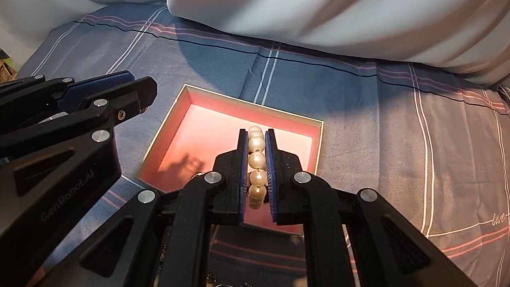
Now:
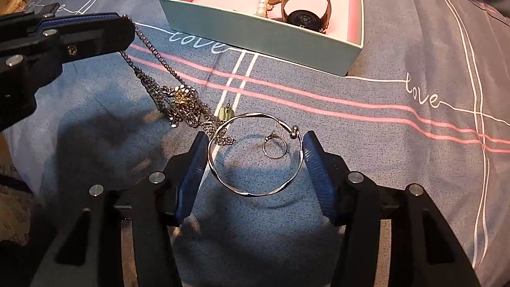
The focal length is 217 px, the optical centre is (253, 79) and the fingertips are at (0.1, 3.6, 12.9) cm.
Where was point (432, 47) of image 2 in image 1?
[388, 185]
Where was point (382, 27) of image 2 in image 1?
[338, 178]
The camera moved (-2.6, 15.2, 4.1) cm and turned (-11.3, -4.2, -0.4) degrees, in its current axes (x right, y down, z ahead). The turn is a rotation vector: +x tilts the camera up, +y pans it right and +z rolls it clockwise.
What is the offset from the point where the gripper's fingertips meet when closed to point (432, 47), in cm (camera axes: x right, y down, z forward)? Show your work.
In image 1: (388, 185)
Lens distortion: too large to triangulate
Depth by eye ~ 21.7 cm
Right of the camera ~ 24.2 cm
Down from the camera ~ -4.4 cm
From the fingertips = (right, down, depth) - fingertips = (24.2, -4.4, 21.7) - (0.1, 3.6, 12.9) = (24.1, -8.0, 8.8) cm
Between the fingers? no
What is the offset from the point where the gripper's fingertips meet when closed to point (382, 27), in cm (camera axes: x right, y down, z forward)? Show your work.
In image 1: (338, 178)
Lens distortion: too large to triangulate
Depth by eye ~ 23.6 cm
Right of the camera ~ 16.4 cm
Down from the camera ~ -6.6 cm
From the fingertips = (right, down, depth) - fingertips = (16.4, -6.6, 23.6) - (0.1, 3.6, 12.9) = (16.3, -10.2, 10.7) cm
Between the fingers? no
